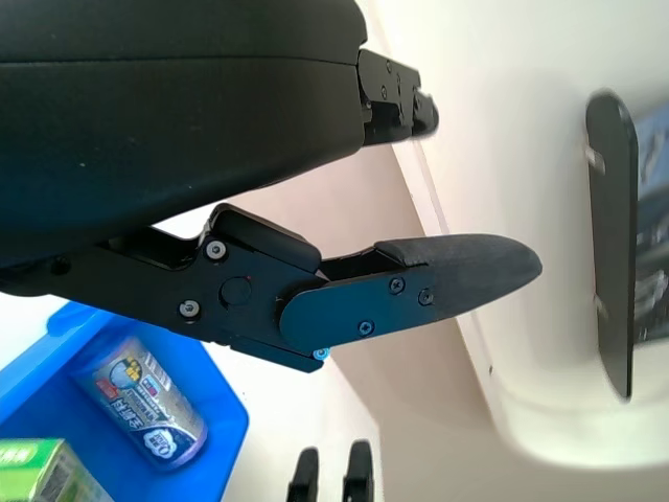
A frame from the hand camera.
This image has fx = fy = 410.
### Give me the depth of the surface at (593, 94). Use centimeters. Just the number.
58.4

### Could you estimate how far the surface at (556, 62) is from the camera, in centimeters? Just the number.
56.0

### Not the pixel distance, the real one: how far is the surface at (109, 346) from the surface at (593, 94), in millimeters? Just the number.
672

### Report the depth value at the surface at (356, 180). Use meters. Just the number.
0.666

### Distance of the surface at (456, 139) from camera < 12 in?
Nope

